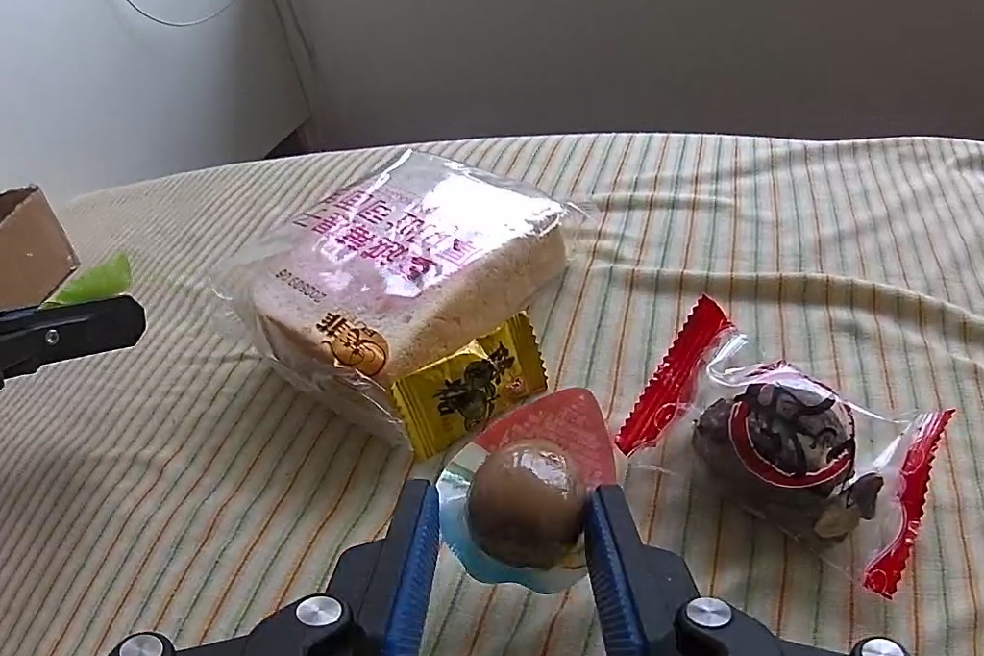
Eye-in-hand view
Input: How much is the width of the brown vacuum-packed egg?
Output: Approx. 2.3 cm
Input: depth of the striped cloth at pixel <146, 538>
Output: Approx. 16.4 cm
